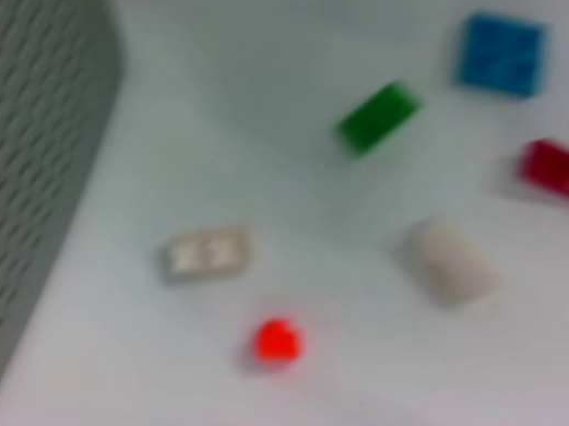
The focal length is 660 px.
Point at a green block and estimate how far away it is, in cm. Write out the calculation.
Location: (392, 104)
Endpoints: (347, 142), (409, 92)
Apparent size = √((409 - 347)² + (142 - 92)²) = 80 px
Physical size ≈ 3.5 cm
Distance from the camera = focal length · physical size / apparent size = 660 · 3.5 / 80 = 28.9 cm
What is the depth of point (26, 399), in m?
0.266
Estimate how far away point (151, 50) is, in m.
0.314
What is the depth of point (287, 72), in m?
0.304
